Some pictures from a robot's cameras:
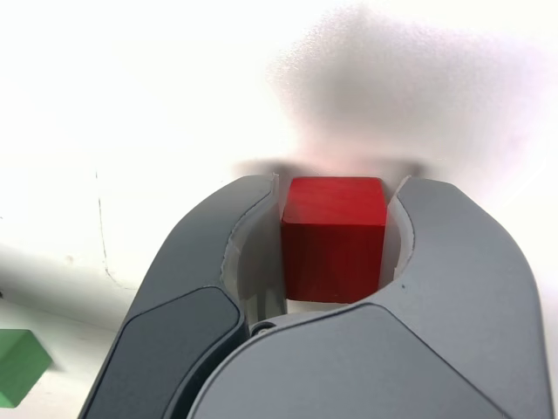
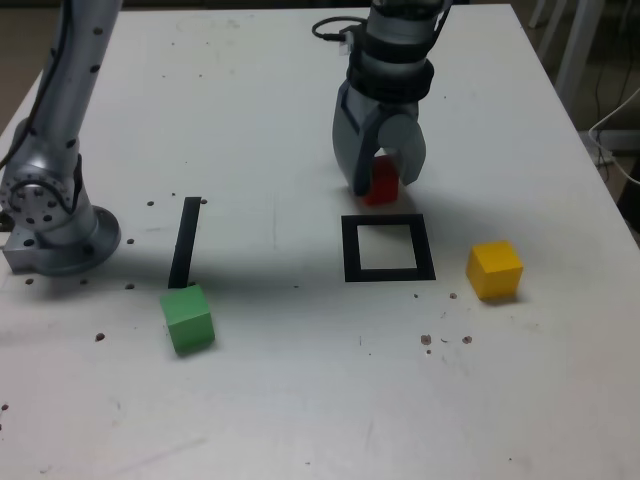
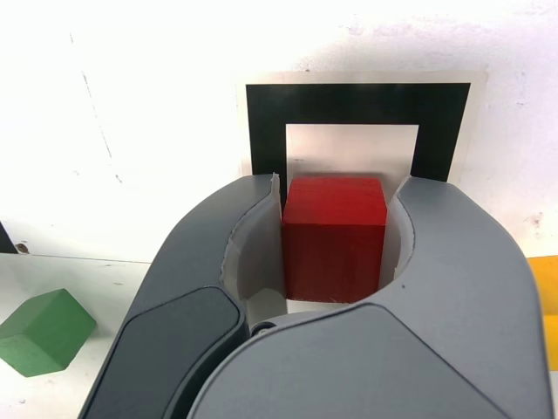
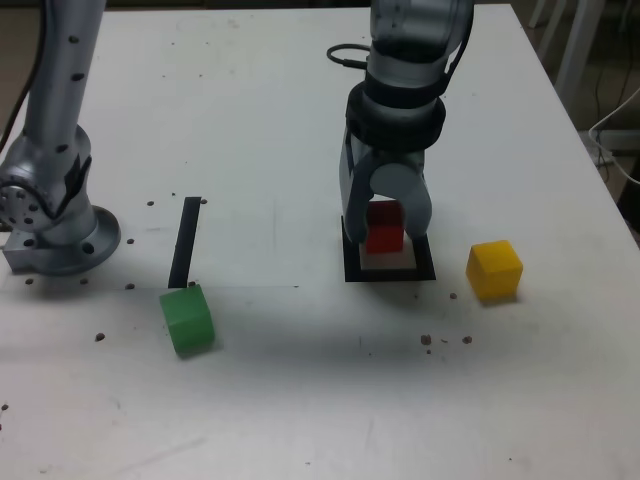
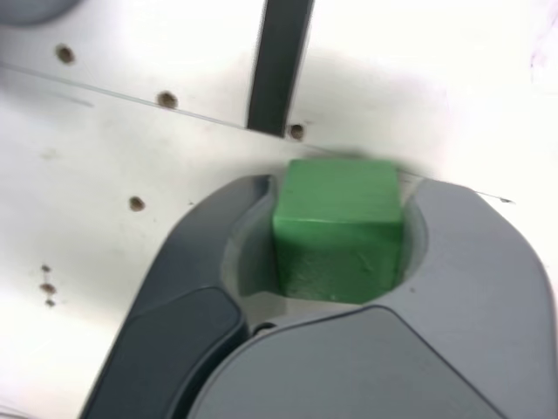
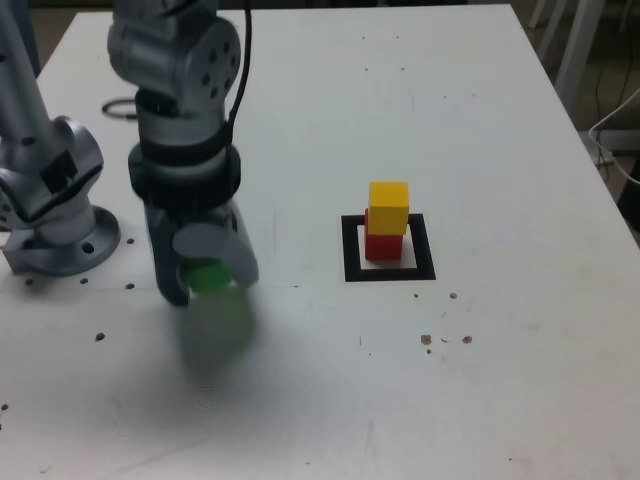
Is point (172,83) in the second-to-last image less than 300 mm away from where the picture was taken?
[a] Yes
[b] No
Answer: a
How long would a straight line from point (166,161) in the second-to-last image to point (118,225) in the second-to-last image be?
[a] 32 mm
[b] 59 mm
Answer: b
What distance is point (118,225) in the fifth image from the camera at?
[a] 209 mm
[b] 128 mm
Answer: a
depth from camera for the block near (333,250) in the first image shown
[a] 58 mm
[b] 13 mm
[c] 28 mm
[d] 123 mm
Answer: d
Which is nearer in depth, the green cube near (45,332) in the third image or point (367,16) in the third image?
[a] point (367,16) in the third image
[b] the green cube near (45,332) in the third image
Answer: a
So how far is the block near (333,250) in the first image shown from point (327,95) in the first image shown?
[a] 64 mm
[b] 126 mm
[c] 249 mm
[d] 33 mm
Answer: a
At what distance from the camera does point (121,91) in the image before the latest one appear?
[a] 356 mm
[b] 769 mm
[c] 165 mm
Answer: c
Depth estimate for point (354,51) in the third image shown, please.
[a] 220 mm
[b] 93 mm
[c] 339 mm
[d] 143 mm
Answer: d
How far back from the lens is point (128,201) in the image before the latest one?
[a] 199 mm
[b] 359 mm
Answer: a
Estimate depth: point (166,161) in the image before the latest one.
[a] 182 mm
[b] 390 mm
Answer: a
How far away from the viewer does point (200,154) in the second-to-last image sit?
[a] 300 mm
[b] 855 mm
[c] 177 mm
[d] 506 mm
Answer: c
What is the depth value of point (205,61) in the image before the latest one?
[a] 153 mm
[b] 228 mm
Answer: a
